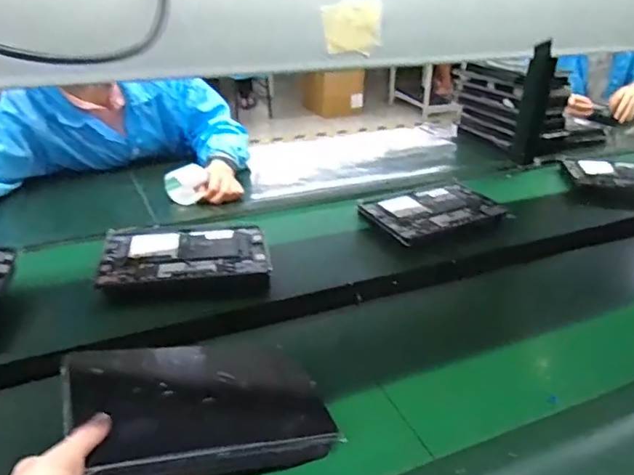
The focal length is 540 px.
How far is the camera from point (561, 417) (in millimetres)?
605

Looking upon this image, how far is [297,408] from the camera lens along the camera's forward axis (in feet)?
1.911

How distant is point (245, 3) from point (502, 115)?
49.34 inches

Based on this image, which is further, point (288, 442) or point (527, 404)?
point (527, 404)

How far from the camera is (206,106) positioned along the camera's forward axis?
127.0 centimetres

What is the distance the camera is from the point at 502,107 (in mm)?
1401

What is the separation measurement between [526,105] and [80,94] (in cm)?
95.7

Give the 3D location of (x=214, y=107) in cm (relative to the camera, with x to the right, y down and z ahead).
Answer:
(-22.6, -28.7, 128.2)

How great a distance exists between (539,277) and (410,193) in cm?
30.7

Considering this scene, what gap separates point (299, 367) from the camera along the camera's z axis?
646mm

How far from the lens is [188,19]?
0.268 m

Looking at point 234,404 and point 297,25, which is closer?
point 297,25

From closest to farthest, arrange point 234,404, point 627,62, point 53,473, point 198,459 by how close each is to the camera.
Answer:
point 53,473
point 198,459
point 234,404
point 627,62

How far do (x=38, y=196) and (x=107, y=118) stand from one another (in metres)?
0.221

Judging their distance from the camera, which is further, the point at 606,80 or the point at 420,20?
the point at 606,80

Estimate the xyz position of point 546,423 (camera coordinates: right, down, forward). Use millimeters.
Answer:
(267, 217, 597)

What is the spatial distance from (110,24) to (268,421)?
0.409 metres

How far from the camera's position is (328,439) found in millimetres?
553

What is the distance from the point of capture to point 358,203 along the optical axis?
3.524ft

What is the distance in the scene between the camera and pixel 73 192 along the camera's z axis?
4.089ft

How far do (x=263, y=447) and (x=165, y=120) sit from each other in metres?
0.894

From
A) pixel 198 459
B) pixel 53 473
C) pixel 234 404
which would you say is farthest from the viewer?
pixel 234 404

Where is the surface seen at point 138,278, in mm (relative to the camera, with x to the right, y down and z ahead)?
(-260, 63, 815)
